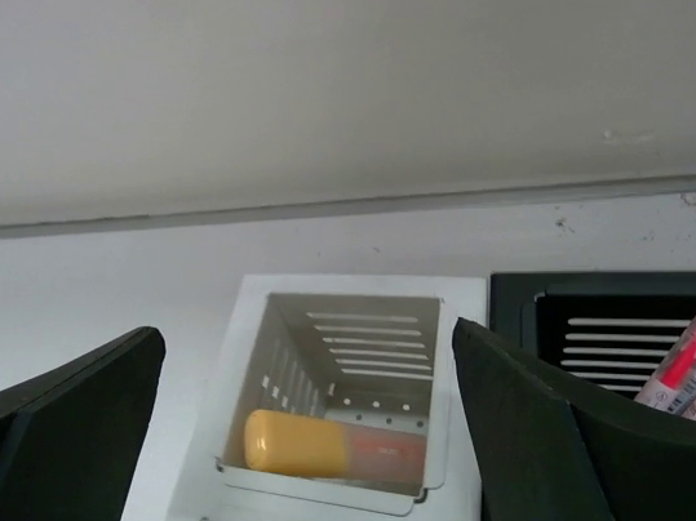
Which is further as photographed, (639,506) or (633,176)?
(633,176)

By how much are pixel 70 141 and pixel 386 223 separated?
28.0 centimetres

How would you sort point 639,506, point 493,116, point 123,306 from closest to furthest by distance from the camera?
point 639,506 < point 493,116 < point 123,306

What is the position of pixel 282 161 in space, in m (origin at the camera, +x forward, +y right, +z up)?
(0.415, -0.054, 0.080)

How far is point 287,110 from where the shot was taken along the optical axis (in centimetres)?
37.0

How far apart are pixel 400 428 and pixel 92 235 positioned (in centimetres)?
36.4

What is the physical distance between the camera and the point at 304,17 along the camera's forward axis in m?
0.310

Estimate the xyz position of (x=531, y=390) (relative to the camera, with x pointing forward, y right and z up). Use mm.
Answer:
(96, 34, -24)

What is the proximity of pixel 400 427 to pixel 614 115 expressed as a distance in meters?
0.243

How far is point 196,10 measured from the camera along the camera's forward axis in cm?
31.5

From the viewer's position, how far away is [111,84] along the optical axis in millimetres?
371

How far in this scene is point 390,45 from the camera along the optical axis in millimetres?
318

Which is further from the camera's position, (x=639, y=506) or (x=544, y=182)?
(x=544, y=182)

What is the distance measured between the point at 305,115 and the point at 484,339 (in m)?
0.283

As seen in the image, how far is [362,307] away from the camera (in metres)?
0.216

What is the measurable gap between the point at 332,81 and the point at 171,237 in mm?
211

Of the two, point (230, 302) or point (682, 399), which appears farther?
point (230, 302)

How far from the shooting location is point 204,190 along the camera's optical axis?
1.502 ft

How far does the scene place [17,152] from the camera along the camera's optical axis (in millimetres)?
450

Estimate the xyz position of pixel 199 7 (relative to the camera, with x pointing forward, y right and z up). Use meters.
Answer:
(0.312, -0.092, 0.157)

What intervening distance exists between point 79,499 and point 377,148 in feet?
1.083

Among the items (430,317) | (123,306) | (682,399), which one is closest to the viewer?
(682,399)

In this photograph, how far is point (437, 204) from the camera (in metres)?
0.405
